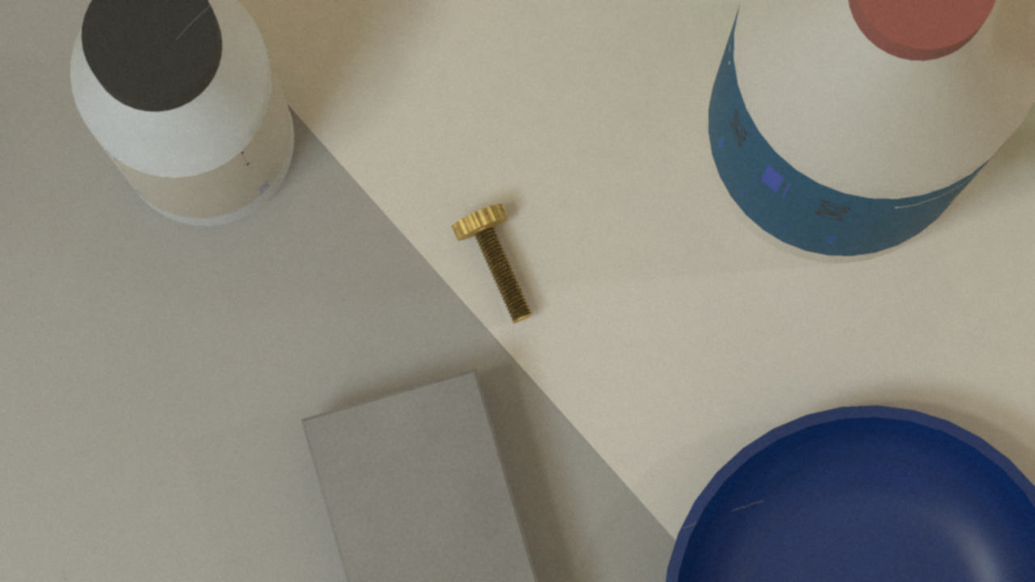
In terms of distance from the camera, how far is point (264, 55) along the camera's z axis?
804 millimetres

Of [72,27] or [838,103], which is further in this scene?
[72,27]

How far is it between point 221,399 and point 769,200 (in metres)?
0.16

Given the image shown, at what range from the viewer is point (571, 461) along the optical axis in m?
0.89

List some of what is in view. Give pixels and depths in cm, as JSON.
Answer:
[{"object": "bottle", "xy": [184, 104], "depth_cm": 77.2}]

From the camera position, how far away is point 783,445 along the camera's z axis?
0.88 m

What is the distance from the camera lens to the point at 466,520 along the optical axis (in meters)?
0.86

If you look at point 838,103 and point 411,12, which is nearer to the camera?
point 838,103

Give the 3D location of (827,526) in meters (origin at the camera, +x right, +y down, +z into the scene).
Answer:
(0.079, 0.060, 0.888)

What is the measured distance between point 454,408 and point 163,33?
150 millimetres

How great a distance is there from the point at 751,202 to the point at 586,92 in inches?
2.55

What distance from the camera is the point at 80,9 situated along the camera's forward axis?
2.978 feet

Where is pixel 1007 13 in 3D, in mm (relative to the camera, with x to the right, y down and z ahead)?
(105, -60, 745)

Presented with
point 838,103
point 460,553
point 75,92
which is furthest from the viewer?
point 460,553

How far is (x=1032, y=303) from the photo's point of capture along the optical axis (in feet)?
2.95

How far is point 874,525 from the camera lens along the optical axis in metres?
0.89

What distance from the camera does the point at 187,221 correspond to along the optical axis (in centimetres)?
89.4

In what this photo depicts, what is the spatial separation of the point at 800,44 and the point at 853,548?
185 millimetres
